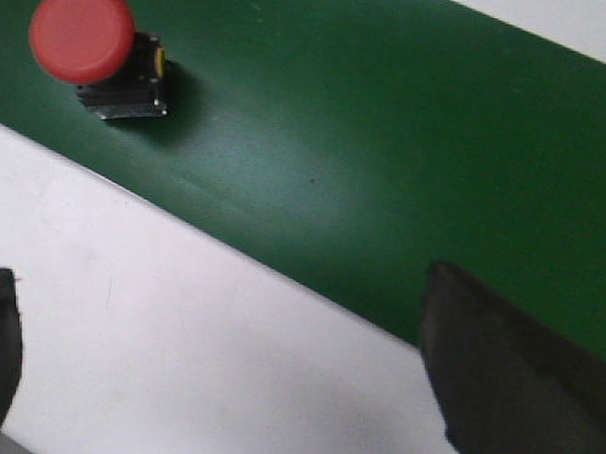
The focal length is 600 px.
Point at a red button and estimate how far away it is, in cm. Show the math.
Location: (82, 28)
Opposite edges: (37, 10), (127, 55)
Apparent size = √((127 - 37)² + (55 - 10)²) = 101 px
Physical size ≈ 3.6 cm
Distance = focal length · physical size / apparent size = 600 · 3.6 / 101 = 21.4 cm
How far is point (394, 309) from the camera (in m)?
0.253
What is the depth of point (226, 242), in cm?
26.7
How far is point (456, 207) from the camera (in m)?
0.259
